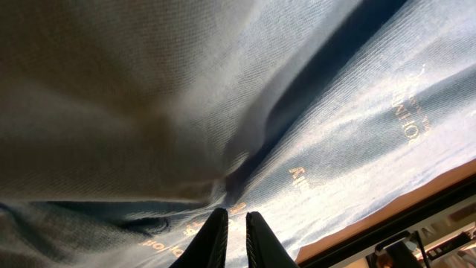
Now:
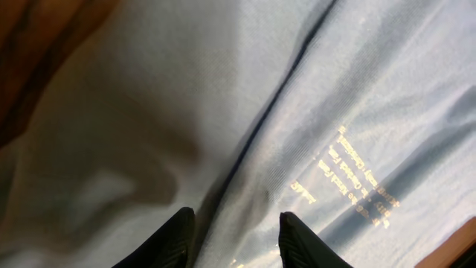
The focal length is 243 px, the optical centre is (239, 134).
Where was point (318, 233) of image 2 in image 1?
[441, 80]
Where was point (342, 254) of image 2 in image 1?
[423, 129]
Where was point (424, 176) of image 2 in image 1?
out of view
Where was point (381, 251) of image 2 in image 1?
[441, 144]
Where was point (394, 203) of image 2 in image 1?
out of view
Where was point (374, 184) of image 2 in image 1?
out of view
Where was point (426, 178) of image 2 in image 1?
out of view
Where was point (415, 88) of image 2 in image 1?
out of view
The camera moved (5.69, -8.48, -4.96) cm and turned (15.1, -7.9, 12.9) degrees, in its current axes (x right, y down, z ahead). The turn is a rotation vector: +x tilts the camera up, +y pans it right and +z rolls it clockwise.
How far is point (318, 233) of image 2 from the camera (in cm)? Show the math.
In image 1: (441, 80)
Lens distortion: small
Corrected for the turn = (441, 80) rotated by (-15.1, 7.9, -12.9) degrees = (480, 91)
Disparity in x = 480 − 318 = 162 px
Pixels from centre = 480 − 239 = 241 px
Depth = (focal length × move right − pixels from centre × move ahead) / disparity = (243 × 5.69 − 241 × (-4.96)) / 162 = (1382.67 − (-1195.36)) / 162 = 2578.03 / 162 = 15.9 cm
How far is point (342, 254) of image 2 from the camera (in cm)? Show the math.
In image 1: (423, 129)
Lens distortion: small
Corrected for the turn = (423, 129) rotated by (-15.1, 7.9, -12.9) degrees = (484, 146)
Disparity in x = 484 − 342 = 142 px
Pixels from centre = 484 − 239 = 245 px
Depth = (focal length × move right − pixels from centre × move ahead) / disparity = (243 × 5.69 − 245 × (-4.96)) / 142 = (1382.67 − (-1215.2)) / 142 = 2597.87 / 142 = 18.3 cm
